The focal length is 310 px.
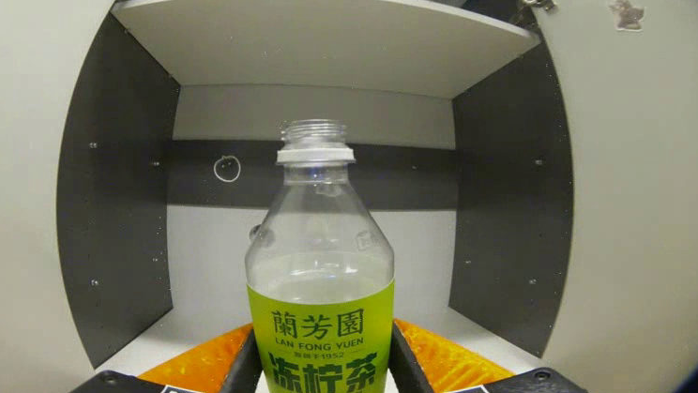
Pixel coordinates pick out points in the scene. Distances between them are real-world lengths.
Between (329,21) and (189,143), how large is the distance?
0.975ft

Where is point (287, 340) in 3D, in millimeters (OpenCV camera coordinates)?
(-21, 59, 94)

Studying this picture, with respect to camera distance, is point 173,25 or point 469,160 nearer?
point 173,25

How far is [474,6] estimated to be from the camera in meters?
0.358

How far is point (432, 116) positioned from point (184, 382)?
1.699 ft

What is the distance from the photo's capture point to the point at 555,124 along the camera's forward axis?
25.9 centimetres

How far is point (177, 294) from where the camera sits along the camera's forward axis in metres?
0.402

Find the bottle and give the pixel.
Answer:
(320, 290)

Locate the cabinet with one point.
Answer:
(328, 37)

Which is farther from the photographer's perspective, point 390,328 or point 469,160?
point 469,160

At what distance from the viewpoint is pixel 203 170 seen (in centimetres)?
41.6

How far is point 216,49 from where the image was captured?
12.26 inches

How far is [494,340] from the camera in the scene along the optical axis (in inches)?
12.97

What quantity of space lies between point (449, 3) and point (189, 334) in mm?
713

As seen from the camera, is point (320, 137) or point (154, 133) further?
point (154, 133)

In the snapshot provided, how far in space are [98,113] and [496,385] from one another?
14.30 inches

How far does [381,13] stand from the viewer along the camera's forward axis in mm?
256

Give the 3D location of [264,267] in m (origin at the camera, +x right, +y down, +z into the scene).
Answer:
(-0.030, 0.029, 0.100)

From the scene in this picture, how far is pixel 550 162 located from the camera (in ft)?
0.896
